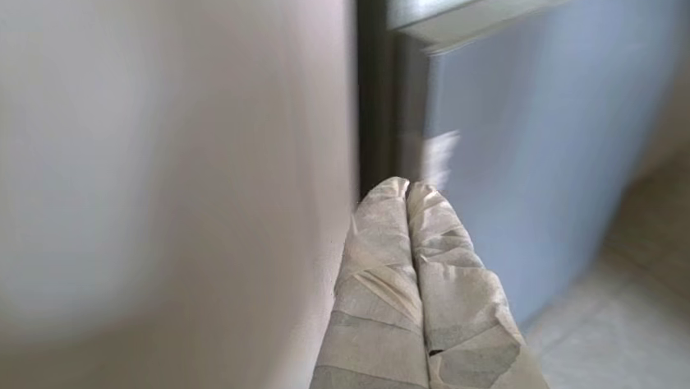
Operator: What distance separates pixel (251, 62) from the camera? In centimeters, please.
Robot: It's 48.5 cm away.
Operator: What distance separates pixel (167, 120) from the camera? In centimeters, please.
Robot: It's 46.8 cm away.
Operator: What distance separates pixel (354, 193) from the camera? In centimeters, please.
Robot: It's 68.4 cm away.
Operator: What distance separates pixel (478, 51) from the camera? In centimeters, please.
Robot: It's 54.4 cm away.
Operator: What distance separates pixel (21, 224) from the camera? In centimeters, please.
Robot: It's 43.9 cm away.
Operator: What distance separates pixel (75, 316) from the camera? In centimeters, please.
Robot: It's 52.0 cm away.
